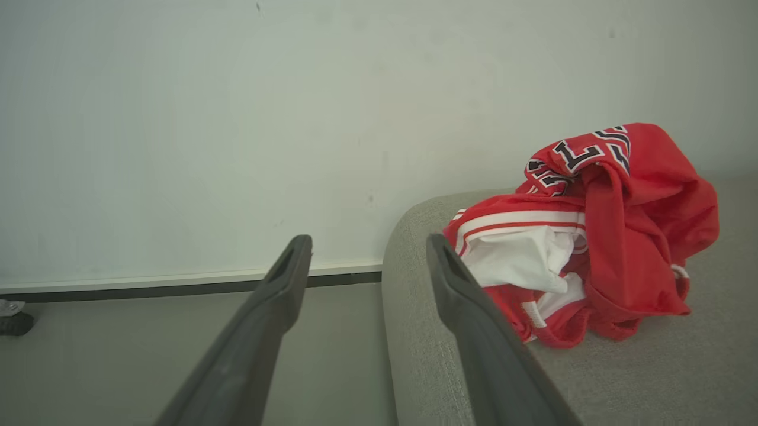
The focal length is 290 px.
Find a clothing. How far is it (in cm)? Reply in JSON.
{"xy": [612, 206], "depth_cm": 19.2}
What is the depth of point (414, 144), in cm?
52.5
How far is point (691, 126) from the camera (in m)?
0.52
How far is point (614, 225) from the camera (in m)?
0.19
